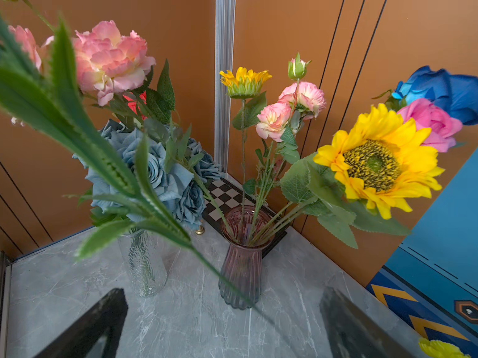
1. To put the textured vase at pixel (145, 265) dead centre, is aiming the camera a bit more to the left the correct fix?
yes
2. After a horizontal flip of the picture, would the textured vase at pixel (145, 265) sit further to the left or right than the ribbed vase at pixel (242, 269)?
right
